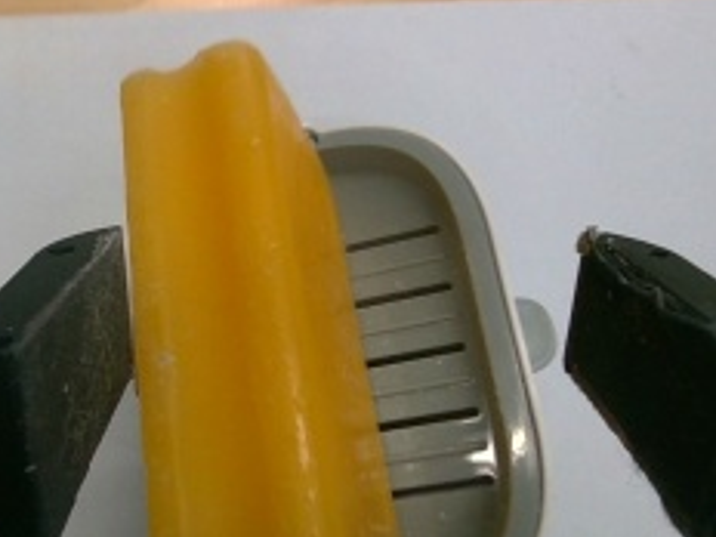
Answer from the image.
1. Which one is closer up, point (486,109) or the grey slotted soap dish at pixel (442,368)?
grey slotted soap dish at pixel (442,368)
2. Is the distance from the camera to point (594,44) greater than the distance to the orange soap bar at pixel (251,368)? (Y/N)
Y.
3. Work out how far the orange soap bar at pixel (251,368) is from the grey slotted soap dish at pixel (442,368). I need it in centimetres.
8.8
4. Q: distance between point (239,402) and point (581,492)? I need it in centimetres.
15.8
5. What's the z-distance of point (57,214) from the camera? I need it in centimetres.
20.3
